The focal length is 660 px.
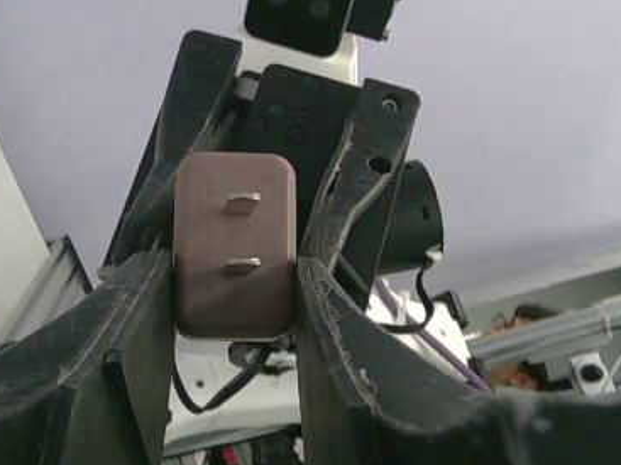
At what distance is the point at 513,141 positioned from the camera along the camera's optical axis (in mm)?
850

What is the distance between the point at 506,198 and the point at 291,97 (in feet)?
2.30

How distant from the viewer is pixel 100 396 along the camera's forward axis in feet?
0.24

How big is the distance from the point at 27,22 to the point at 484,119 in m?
0.54

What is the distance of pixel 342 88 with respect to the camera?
0.24m

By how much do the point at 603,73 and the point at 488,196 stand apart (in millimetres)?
202

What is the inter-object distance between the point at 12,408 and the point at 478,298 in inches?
36.41

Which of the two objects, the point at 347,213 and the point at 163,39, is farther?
the point at 163,39

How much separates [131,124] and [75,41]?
0.356 feet

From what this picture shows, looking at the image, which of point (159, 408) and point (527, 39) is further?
point (527, 39)

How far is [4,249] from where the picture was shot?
25.03 inches

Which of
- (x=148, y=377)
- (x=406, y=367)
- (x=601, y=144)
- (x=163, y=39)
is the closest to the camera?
(x=406, y=367)

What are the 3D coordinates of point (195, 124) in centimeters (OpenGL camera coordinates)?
(-3.8, 3.6, -21.3)

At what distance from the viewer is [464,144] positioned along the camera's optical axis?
0.84 meters

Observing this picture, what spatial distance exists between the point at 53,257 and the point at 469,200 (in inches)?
20.71

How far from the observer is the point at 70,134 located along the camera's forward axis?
28.53 inches

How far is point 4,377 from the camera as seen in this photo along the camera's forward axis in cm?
7.6

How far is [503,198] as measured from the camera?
2.910 feet

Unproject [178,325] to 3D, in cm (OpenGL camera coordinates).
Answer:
(-2.7, -1.9, -13.5)

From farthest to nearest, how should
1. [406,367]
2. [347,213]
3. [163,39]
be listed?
[163,39] → [347,213] → [406,367]

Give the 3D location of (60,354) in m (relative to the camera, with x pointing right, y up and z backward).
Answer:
(-0.033, -0.016, -0.086)

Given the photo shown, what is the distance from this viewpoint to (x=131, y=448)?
0.09 m

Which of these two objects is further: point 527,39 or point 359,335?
point 527,39
